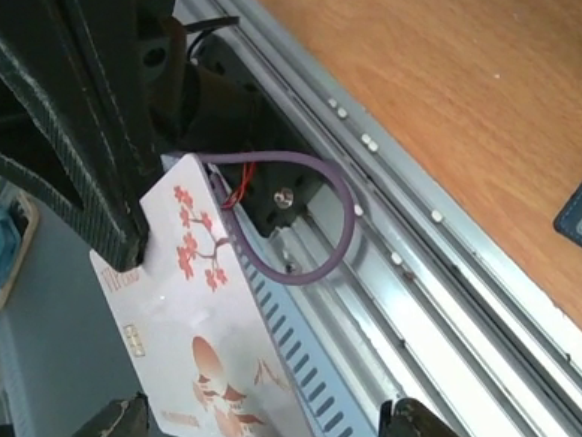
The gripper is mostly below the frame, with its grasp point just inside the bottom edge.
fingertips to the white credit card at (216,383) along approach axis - 18 millimeters.
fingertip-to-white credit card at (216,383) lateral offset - 9 millimeters left.
